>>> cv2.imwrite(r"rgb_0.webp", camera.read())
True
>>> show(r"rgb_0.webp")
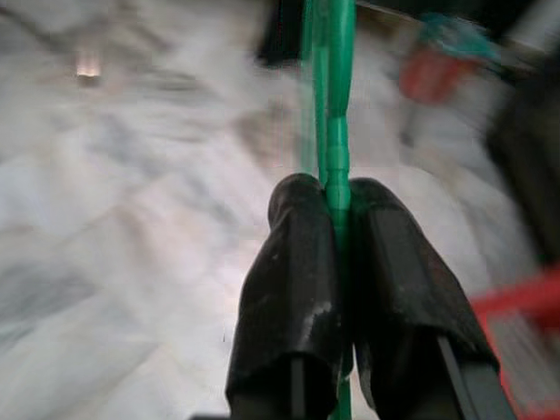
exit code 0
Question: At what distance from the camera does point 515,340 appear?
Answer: The distance between the camera and point 515,340 comes out to 36.3 inches.

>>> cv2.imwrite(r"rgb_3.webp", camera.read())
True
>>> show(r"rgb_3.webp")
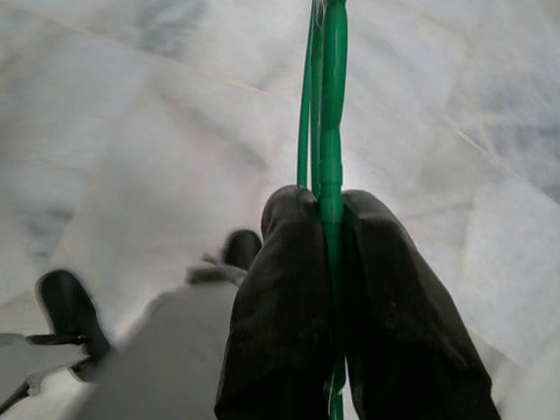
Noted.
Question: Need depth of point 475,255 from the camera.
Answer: Point 475,255 sits 26.3 inches from the camera.

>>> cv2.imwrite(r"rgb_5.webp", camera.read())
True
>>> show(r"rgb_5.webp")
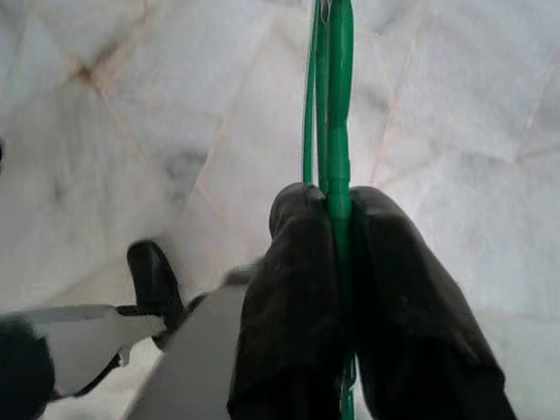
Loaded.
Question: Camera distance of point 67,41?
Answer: From the viewpoint of this photo, point 67,41 is 25.8 inches away.

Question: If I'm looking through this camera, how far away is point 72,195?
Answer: Point 72,195 lies at roughly 26.2 inches from the camera.

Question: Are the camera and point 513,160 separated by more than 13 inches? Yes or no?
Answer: yes

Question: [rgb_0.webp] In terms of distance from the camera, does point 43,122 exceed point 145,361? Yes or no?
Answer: yes

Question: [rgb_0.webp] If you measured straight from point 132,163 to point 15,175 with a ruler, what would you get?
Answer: A straight line from point 132,163 to point 15,175 would be 10.0 inches long.

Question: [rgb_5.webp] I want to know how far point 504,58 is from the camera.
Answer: The distance from the camera to point 504,58 is 25.9 inches.

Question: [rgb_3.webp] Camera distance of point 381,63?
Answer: Along the camera's viewing axis, point 381,63 is 25.1 inches out.

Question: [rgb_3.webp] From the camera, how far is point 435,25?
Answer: From the lens, point 435,25 is about 25.3 inches away.

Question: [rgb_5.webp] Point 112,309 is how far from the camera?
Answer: Seen from the camera, point 112,309 lies at a depth of 16.9 inches.

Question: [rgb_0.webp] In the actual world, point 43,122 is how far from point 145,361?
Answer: The Euclidean distance from point 43,122 to point 145,361 measures 25.5 inches.

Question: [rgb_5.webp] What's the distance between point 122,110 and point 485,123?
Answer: The straight-line distance between point 122,110 and point 485,123 is 26.1 inches.

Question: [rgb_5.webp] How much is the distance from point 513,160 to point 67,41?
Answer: Between point 513,160 and point 67,41, the distance is 33.0 inches.

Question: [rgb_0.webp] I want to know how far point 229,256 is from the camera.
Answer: Point 229,256 lies at roughly 33.9 inches from the camera.

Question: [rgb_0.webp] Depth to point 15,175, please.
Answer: Measured from the camera, point 15,175 is 33.4 inches away.

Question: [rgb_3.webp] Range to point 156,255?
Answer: Along the camera's viewing axis, point 156,255 is 24.4 inches out.

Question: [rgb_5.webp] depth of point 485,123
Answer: The depth of point 485,123 is 26.2 inches.

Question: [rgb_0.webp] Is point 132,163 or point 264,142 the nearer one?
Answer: Looking at point 132,163 and point 264,142, the camera sits closer to point 132,163.

